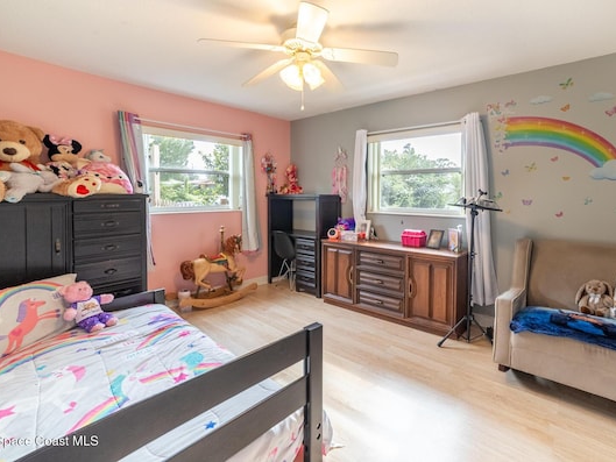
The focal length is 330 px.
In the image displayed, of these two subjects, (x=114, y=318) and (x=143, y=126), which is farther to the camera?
(x=143, y=126)

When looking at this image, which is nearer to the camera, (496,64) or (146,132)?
(496,64)

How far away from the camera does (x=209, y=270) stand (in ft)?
12.8

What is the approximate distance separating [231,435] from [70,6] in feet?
8.37

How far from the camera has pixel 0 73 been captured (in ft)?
9.05

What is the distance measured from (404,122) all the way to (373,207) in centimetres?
107

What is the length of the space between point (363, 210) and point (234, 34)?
7.93 feet

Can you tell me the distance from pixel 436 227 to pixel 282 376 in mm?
2245

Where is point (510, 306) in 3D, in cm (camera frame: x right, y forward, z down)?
(147, 231, 55)

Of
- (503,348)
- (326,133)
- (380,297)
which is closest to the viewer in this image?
(503,348)

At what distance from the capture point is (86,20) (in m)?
2.22

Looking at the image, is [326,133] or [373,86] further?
[326,133]

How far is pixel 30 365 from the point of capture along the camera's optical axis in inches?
66.6

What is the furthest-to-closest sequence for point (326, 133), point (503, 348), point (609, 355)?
point (326, 133) > point (503, 348) > point (609, 355)

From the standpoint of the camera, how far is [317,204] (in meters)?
4.18

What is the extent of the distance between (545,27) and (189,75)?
114 inches

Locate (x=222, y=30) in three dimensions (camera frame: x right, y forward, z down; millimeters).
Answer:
(-586, 2318, -1394)

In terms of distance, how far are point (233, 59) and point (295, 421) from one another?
2698mm

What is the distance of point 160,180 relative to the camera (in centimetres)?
383

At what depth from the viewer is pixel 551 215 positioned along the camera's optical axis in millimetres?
2830

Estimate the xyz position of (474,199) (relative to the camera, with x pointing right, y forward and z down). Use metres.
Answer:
(1.61, 3.08, -0.30)

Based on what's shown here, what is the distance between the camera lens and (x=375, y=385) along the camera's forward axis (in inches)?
89.9

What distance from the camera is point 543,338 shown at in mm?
2134
